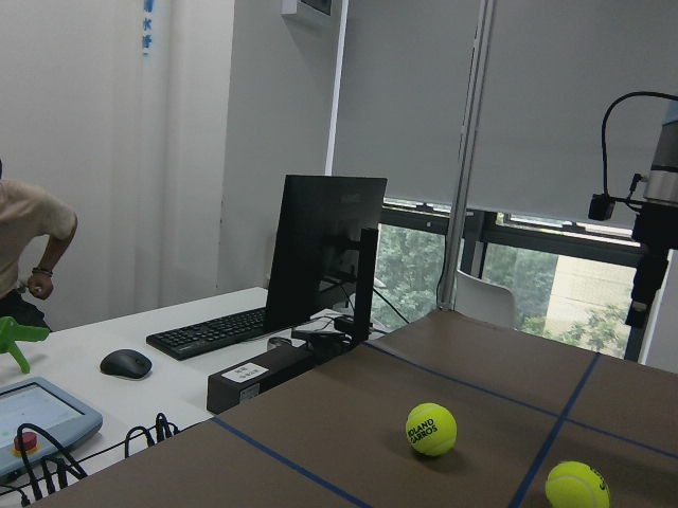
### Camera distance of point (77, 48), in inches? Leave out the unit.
86.6

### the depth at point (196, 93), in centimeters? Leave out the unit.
229.9

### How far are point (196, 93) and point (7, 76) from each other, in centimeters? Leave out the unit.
75.5

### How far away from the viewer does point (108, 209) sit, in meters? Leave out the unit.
2.473

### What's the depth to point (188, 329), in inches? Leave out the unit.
49.3

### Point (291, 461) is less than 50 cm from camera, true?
no

